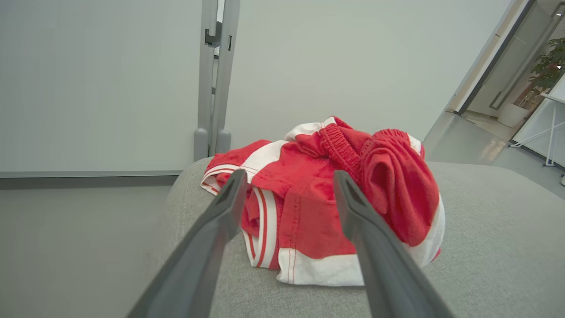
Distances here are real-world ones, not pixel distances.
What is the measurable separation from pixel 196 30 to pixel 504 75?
454.6cm

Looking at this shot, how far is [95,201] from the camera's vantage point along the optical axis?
60.7 cm

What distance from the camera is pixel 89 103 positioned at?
1.682 feet

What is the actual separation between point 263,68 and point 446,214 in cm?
53.3

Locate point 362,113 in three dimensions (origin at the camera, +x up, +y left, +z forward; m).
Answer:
(0.170, -0.302, 0.808)

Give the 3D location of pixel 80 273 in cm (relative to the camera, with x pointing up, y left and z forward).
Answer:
(-25.3, 44.5, 45.7)

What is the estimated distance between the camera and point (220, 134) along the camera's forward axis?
666 mm

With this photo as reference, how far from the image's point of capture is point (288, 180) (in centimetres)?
21.2

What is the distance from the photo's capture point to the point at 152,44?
0.491 m

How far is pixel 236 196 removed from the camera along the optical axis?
91 mm

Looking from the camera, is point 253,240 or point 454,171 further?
point 454,171

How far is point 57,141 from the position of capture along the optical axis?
1.755ft

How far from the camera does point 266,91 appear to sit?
644 millimetres

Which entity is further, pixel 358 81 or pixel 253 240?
pixel 358 81

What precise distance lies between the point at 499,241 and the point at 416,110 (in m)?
0.696

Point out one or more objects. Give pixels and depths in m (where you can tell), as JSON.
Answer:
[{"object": "clothing", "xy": [317, 203], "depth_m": 0.184}, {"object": "potted plant", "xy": [547, 70]}]

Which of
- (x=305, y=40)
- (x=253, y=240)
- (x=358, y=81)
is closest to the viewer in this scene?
(x=253, y=240)

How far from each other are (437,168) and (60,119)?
3.041 ft
